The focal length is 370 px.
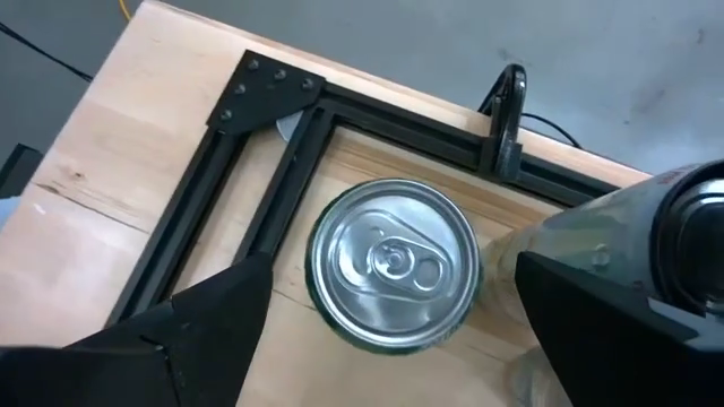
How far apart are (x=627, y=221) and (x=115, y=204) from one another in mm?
295

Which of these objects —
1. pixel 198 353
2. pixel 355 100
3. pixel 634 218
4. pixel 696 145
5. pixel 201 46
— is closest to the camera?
pixel 198 353

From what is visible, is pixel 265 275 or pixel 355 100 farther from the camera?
pixel 355 100

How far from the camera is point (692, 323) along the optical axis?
0.207 feet

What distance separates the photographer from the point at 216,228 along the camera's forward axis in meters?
0.249

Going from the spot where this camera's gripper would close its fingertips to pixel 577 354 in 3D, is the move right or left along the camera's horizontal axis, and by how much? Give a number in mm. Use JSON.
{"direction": "right", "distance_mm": 38}

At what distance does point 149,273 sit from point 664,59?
5.327 ft

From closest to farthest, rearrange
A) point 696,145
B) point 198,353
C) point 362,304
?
point 198,353 < point 362,304 < point 696,145

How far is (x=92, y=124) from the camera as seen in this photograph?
10.73 inches

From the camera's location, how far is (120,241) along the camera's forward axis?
251 mm

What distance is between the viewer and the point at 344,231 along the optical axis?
135 mm

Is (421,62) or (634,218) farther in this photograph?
(421,62)

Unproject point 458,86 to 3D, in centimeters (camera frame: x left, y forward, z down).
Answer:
(-31.5, 122.1, -40.2)

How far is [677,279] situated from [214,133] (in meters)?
0.251

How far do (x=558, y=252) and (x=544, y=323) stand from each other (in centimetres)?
4.8

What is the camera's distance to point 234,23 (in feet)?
4.281

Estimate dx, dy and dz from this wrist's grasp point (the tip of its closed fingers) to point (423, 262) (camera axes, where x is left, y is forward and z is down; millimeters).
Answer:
(-11, 23, 1)

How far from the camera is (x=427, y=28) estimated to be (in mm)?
1278

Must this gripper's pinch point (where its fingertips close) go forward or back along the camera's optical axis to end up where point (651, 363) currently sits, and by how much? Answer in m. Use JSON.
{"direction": "back", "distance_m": 0.046}

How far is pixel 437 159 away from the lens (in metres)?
0.255

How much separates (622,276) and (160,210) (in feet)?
0.858

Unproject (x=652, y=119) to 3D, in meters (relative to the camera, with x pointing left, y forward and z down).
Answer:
(-0.939, 1.182, -0.286)

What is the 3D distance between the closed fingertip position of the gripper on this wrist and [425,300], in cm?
2.7

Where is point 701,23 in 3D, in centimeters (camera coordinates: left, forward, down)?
(-117.0, 126.2, -63.7)

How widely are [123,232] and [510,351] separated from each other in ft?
0.891

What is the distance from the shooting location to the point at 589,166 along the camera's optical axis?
253 mm

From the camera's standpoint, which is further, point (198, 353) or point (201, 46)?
point (201, 46)
